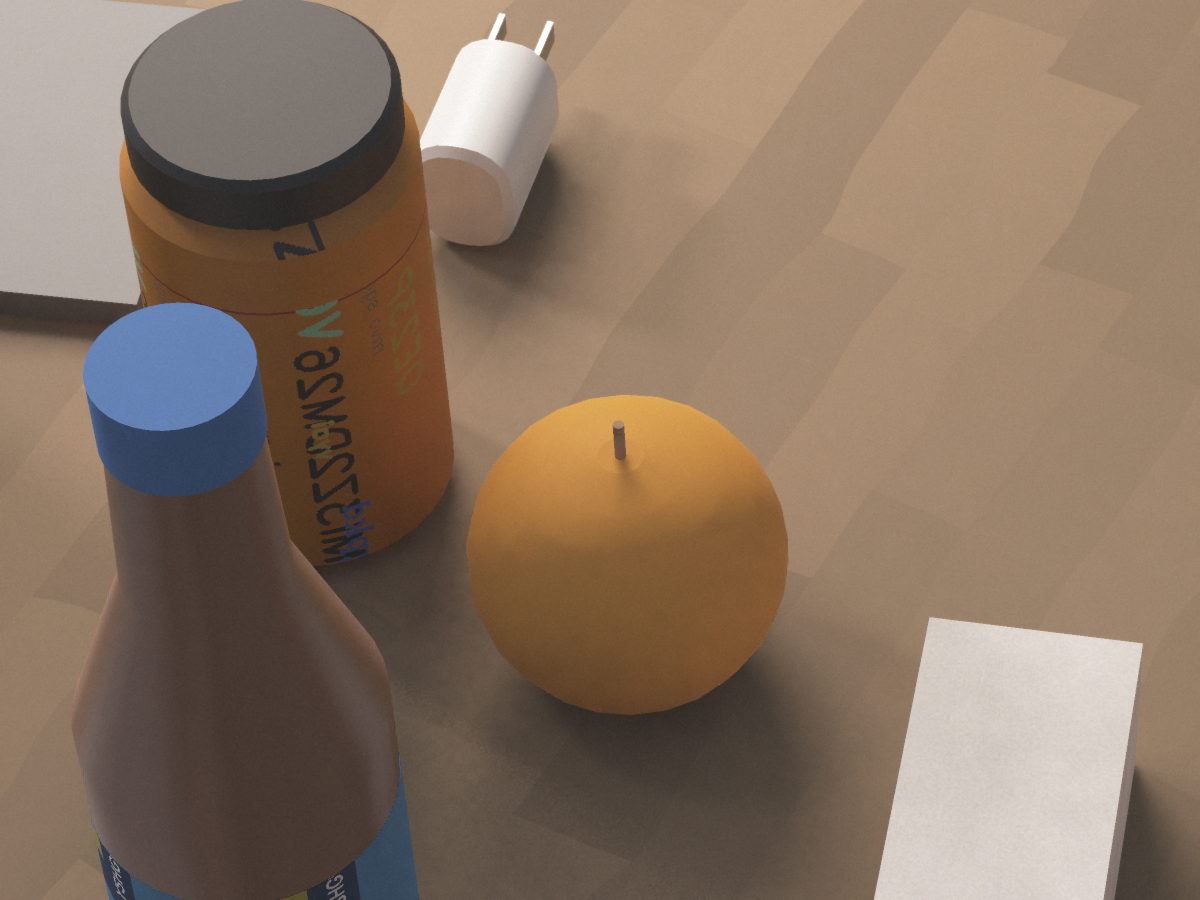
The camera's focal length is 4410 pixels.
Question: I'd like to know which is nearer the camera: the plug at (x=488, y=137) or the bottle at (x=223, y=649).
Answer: The bottle, I think.

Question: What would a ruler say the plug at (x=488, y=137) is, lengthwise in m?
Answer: It measures roughly 0.05 m.

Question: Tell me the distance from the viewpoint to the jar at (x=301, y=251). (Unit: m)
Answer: 0.95 m or so.

